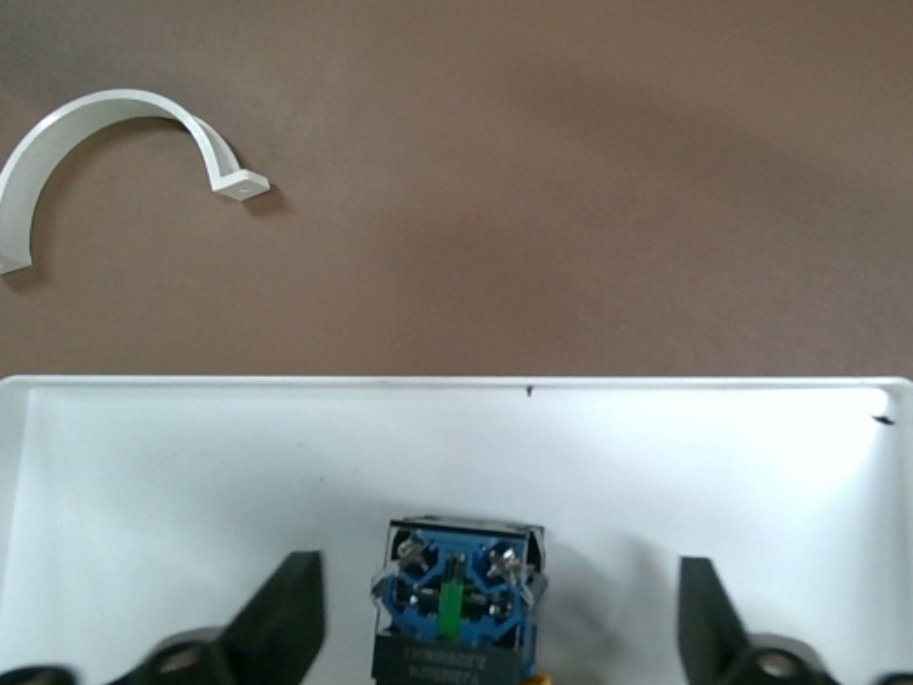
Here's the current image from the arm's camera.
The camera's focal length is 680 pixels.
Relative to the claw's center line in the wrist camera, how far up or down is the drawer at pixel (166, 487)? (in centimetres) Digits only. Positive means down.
-0.8
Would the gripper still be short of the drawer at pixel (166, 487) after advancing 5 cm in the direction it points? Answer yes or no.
no
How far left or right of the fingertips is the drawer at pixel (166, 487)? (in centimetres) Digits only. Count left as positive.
10.5
